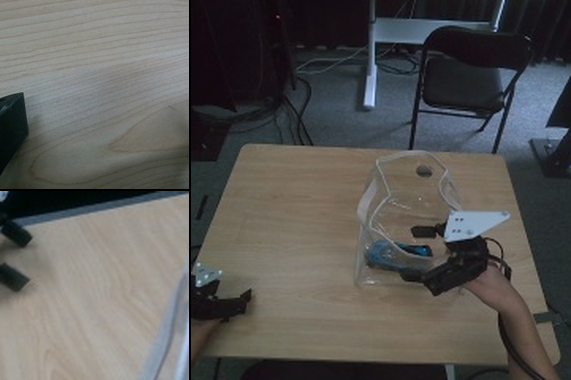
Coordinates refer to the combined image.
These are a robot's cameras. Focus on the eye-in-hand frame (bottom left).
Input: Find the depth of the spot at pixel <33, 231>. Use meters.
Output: Approx. 0.582 meters.
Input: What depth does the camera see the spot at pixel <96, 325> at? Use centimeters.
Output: Approx. 43.1 centimeters.
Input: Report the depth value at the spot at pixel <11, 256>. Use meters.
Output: Approx. 0.533 meters.
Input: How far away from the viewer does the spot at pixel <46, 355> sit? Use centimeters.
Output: Approx. 39.8 centimeters.
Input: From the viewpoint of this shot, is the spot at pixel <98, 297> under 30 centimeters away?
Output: No.
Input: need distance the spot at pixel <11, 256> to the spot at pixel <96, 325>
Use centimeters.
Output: Approx. 17.5 centimeters.
